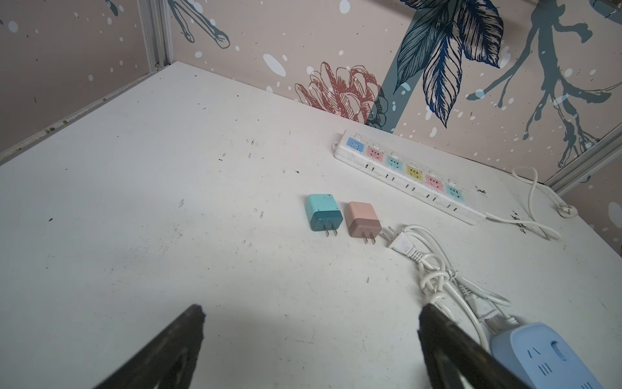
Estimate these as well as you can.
- the long power strip distance from fingertips: 377 mm
- the teal plug forward offset from the gripper tips along the gripper's pointing direction: 183 mm
